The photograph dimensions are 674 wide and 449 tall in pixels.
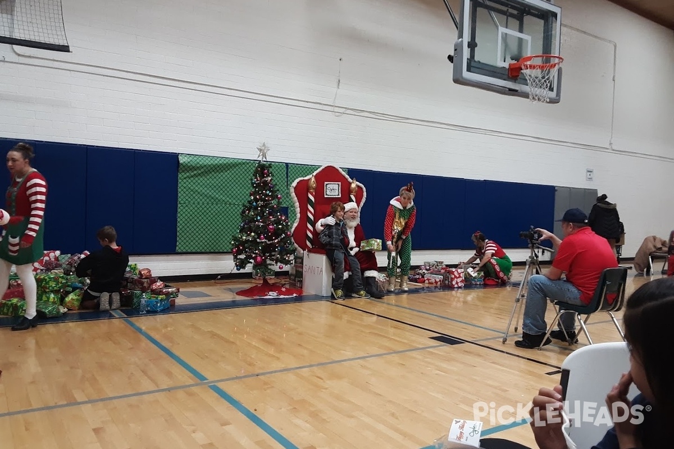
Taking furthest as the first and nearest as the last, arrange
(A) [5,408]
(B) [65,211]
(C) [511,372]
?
(B) [65,211], (C) [511,372], (A) [5,408]

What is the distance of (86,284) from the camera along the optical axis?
6051 mm

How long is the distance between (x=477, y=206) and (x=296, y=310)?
21.6 ft

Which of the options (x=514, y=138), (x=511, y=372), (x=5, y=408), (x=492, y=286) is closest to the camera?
(x=5, y=408)

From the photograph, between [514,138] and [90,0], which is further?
[514,138]

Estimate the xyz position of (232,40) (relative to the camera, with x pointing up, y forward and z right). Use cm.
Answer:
(307, 853, -174)

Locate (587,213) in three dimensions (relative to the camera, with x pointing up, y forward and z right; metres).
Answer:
(0.29, 13.66, 6.68)

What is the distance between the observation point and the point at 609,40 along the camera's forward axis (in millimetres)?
13594

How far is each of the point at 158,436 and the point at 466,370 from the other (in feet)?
7.73

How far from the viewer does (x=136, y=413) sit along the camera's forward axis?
2.93m

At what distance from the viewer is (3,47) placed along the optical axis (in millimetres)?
6836

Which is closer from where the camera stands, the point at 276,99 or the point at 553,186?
the point at 276,99

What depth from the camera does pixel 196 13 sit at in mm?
8219

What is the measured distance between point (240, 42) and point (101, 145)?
2.84m

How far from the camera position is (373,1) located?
9984 millimetres

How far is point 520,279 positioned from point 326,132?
4768 mm

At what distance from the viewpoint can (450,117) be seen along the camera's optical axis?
36.6ft

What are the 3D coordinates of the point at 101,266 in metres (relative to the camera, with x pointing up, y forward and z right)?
(-0.47, 5.64, -2.59)

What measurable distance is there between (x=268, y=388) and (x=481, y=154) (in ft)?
31.1

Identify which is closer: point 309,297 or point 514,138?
point 309,297

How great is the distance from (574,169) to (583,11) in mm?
3924

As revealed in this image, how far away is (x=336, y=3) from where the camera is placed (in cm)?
952

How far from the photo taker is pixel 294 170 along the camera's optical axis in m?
9.11
